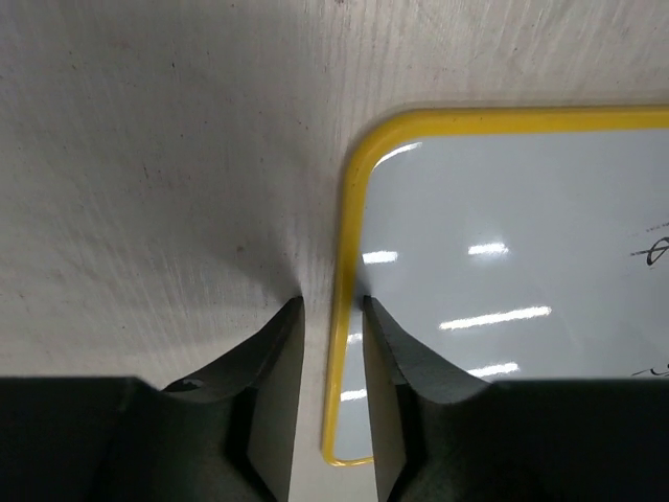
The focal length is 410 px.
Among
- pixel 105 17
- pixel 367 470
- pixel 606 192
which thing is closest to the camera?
pixel 105 17

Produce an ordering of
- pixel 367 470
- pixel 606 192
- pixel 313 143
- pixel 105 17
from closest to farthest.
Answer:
pixel 105 17, pixel 313 143, pixel 606 192, pixel 367 470

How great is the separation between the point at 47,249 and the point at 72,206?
0.68 inches

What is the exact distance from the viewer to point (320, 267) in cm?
13.9

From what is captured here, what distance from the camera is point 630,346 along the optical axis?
213 mm

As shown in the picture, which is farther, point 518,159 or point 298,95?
point 518,159

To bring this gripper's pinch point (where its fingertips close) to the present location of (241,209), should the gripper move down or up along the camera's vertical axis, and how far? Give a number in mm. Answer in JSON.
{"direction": "up", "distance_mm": 32}

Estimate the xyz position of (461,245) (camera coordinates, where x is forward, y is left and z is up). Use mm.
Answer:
(147, -47, 5)

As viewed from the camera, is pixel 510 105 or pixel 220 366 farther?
pixel 510 105

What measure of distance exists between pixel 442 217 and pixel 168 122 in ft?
0.287

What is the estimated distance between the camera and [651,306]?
0.190 m

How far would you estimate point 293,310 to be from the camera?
129 millimetres

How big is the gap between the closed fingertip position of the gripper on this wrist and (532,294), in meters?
0.089

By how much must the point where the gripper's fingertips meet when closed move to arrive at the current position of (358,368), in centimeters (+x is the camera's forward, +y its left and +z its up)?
(3.3, -1.4, -3.1)

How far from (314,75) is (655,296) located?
7.39 inches

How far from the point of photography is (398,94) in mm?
105

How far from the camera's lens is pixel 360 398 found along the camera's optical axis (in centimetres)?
20.1

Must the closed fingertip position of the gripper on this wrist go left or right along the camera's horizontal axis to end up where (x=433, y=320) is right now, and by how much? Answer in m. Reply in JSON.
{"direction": "right", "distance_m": 0.045}

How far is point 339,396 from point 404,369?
0.390 feet

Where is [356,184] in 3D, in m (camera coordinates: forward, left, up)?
(0.119, -0.008, 0.022)

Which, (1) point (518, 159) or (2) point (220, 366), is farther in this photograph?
(1) point (518, 159)

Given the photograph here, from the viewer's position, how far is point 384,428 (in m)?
0.081

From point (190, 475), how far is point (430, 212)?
0.108 meters

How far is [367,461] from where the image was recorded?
252mm

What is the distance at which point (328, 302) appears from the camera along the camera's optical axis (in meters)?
0.152

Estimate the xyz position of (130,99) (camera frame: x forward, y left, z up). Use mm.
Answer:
(93, 46, 37)

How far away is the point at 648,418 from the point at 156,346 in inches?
5.85
